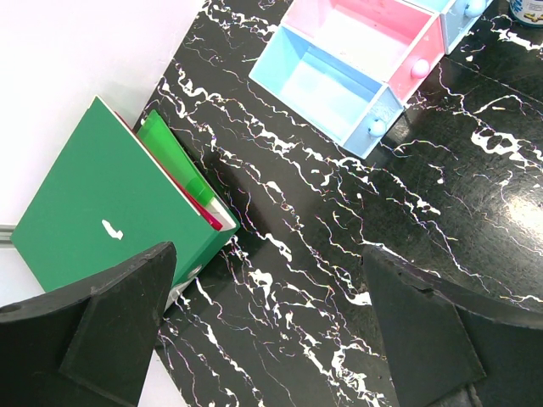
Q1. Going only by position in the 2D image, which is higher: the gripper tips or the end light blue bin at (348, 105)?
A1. the end light blue bin at (348, 105)

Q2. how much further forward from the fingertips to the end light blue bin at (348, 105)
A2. roughly 0.288 meters

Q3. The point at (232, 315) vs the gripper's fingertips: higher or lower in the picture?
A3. lower

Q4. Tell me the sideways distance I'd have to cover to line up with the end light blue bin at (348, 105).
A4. right by 0.096 meters

